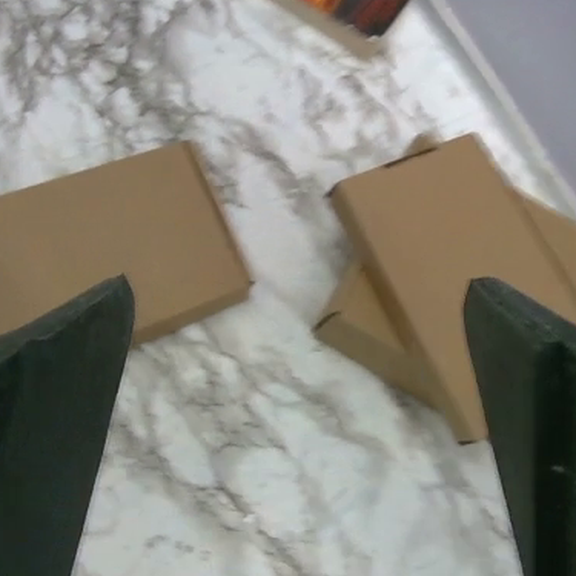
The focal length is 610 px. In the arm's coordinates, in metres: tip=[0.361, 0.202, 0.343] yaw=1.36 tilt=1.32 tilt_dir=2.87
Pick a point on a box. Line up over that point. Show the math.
Box: pixel (140, 217)
Spot straight below the gripper: (193, 425)
Offset right in the image ≈ -0.054 m
Offset up in the image ≈ 0.145 m
Image right, in the arm's axes = (cos(yaw), sin(yaw)) = (cos(1.36), sin(1.36)) = (0.209, 0.978)
Image up, in the arm's axes = (-sin(yaw), cos(yaw)) = (-0.978, 0.209)
Move = offset right × image right + offset up × image up = -0.054 × (0.209, 0.978) + 0.145 × (-0.978, 0.209) = (-0.153, -0.023) m
Target = tip + move = (0.361, 0.202) + (-0.153, -0.023) = (0.208, 0.179) m
Distance to move = √((-0.153)² + (-0.023)²) = 0.155 m
Lined up to begin with (within 0.02 m)? 0.155 ≥ 0.02, so no
